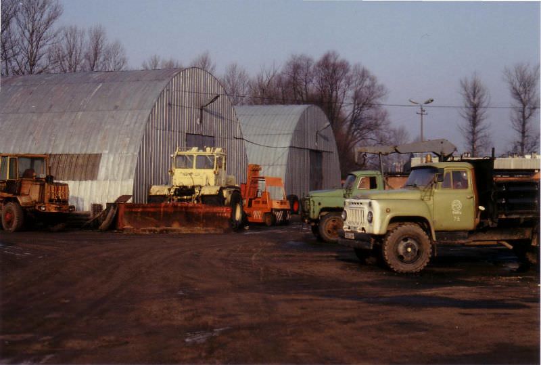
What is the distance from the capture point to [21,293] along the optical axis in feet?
33.8

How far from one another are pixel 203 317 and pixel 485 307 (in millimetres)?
4142

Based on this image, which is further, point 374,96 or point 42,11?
point 374,96

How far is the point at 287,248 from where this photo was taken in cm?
1878

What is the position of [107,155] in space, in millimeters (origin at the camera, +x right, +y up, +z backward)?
(-7078, 1177, -28547)

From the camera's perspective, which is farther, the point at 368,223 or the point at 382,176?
the point at 382,176

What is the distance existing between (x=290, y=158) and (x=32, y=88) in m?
16.8

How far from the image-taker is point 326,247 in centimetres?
1911

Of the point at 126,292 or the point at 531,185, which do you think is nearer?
the point at 126,292

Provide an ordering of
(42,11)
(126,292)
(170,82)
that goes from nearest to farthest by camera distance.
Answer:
(126,292), (170,82), (42,11)

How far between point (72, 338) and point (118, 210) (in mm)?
17431

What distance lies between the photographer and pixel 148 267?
1373cm

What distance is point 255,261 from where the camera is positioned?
50.4ft

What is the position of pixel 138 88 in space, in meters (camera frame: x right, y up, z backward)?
(-6.18, 4.40, -30.69)

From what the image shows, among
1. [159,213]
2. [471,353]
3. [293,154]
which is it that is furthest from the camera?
[293,154]

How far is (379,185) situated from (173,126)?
1399 cm

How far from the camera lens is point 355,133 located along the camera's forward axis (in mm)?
76625

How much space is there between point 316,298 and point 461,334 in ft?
9.34

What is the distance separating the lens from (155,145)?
29.4m

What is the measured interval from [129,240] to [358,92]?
56.3 metres

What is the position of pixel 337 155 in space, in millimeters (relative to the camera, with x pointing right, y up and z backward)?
(5210, 2116, -51312)

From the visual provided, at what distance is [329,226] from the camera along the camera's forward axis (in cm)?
2036

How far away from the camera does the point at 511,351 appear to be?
705cm
